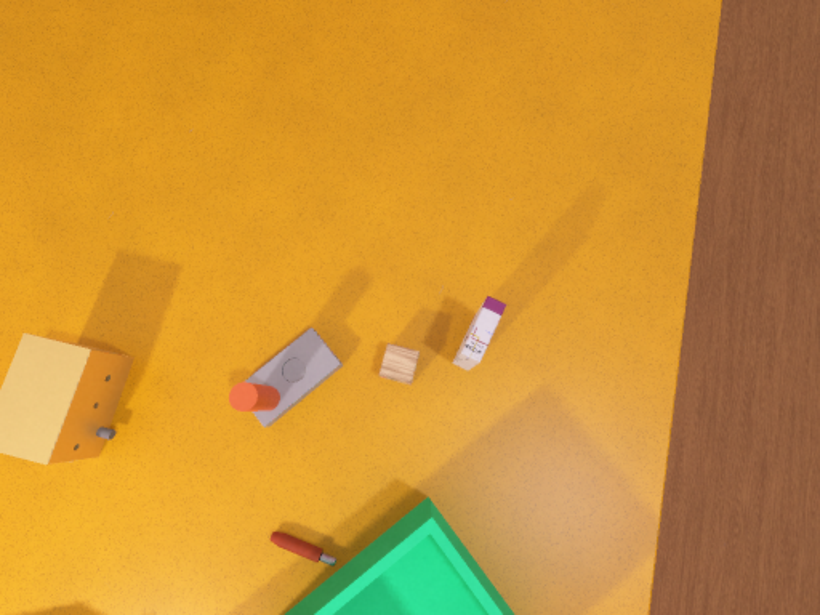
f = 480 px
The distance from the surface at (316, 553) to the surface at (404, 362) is 5 inches.
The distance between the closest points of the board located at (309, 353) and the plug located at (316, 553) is 3 inches.
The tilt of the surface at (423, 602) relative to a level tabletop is 0 deg.
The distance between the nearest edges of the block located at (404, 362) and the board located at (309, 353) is 1 inch.
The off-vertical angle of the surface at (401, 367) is 90 deg.
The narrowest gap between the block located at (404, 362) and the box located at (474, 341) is 1 inch.
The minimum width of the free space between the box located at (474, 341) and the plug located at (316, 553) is 6 inches.
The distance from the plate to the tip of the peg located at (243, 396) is 2 inches.
